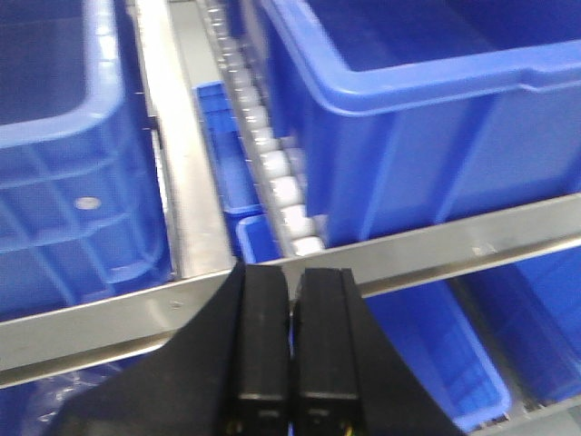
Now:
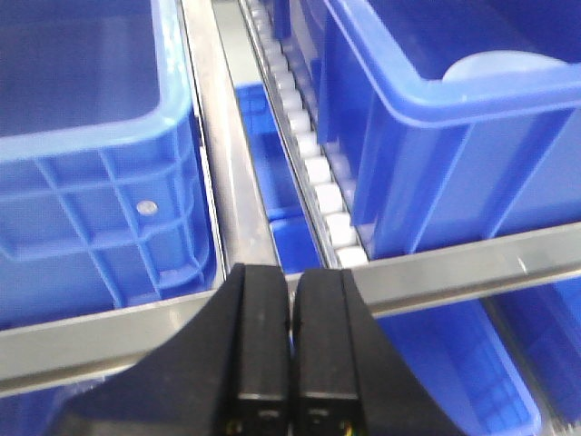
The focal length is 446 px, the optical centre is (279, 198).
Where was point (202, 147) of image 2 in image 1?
[157, 146]
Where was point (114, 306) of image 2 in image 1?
[68, 304]
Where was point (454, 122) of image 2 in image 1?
[382, 110]
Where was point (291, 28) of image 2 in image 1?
[247, 26]
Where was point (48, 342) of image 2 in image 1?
[0, 342]
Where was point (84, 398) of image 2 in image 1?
on the gripper
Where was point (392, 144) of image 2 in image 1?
[331, 134]
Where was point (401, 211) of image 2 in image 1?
[347, 199]
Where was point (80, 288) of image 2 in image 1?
[28, 287]
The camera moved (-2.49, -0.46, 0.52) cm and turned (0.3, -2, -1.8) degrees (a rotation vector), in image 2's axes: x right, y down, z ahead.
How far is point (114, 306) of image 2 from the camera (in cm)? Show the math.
In image 1: (68, 304)
Lens distortion: small
Without the rotation = (68, 304) rotated by (-0.3, 2, 1.8) degrees = (83, 298)
Disparity in x = 83 - 114 = -31 px
Pixels from centre = 83 - 279 = -196 px
Depth = (focal length * move right - pixels from centre * move ahead) / disparity = (446 * (-2.49) - (-196) * 0.52) / (-31) = (-1110.54 - (-101.92)) / (-31) = -1008.62 / (-31) = 32.5 cm
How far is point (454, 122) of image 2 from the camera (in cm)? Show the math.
In image 1: (382, 110)
Lens distortion: small
Without the rotation = (382, 110) rotated by (-0.3, 2, 1.8) degrees = (401, 115)
Disparity in x = 401 - 454 = -53 px
Pixels from centre = 401 - 279 = 122 px
Depth = (focal length * move right - pixels from centre * move ahead) / disparity = (446 * (-2.49) - 122 * 0.52) / (-53) = (-1110.54 - 63.44) / (-53) = -1173.98 / (-53) = 22.2 cm
